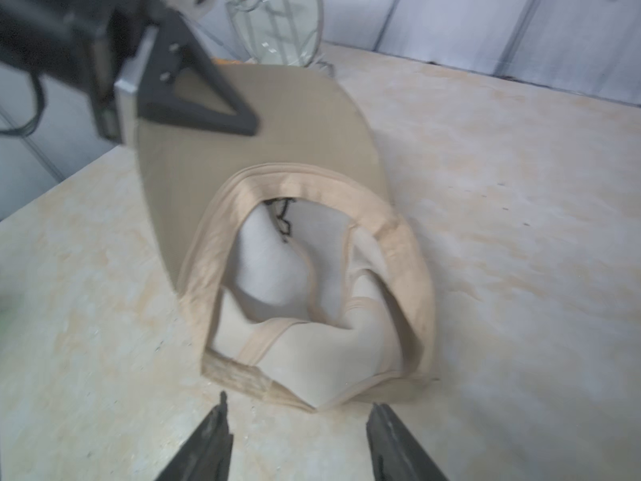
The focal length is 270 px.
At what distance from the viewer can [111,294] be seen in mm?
298

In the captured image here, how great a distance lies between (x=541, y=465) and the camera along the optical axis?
0.166 metres

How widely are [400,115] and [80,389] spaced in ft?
1.555

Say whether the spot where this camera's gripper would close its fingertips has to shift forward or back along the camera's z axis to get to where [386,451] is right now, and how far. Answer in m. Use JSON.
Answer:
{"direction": "back", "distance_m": 0.020}

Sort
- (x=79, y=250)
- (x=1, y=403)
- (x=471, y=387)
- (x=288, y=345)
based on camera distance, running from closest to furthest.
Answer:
(x=288, y=345)
(x=471, y=387)
(x=1, y=403)
(x=79, y=250)

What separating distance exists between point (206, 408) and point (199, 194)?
165mm

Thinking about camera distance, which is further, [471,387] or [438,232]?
[438,232]

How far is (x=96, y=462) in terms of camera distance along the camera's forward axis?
0.201 meters

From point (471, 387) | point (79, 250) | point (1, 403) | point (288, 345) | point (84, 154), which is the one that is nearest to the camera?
point (288, 345)

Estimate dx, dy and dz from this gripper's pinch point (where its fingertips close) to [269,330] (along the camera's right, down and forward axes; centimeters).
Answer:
(-2.7, -0.2, 7.5)

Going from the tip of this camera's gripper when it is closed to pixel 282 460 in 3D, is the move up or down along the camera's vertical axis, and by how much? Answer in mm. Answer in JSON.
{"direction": "down", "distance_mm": 92}

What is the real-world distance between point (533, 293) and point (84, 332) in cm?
43.6

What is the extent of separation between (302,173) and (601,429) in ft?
0.805

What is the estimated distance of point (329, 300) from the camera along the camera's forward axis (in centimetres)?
24.7

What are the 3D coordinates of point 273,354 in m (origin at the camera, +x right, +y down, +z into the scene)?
(-0.030, 0.067, 0.163)

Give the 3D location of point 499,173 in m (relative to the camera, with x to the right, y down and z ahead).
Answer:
(0.185, -0.064, 0.299)

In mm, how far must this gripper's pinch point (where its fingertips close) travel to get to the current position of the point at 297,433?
128

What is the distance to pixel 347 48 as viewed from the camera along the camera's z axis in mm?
526

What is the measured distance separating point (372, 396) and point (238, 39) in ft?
1.691

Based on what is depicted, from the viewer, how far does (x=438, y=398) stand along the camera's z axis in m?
0.192

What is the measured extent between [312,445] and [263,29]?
0.498 m

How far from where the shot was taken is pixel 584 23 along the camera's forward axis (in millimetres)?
340

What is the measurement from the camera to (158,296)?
28.5 centimetres

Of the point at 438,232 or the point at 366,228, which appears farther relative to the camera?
the point at 438,232

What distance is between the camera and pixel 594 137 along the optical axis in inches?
11.98

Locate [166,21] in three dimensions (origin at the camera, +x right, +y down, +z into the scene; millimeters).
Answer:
(-89, -117, 156)
